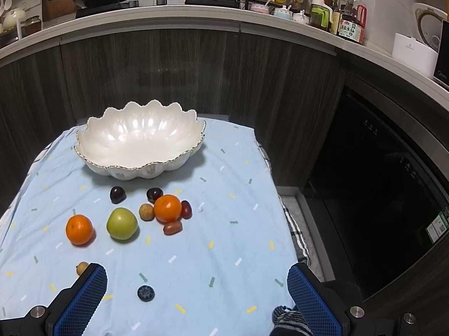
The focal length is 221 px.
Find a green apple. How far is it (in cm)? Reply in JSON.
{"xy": [121, 224], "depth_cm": 30.6}
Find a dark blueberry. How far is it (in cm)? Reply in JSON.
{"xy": [146, 292], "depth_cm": 26.3}
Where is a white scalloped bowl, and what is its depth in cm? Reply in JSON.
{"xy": [140, 143], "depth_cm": 50.9}
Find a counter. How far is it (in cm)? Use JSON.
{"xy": [157, 12], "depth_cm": 45.2}
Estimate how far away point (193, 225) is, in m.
0.355
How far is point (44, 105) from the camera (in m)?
0.650
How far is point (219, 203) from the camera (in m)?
0.389
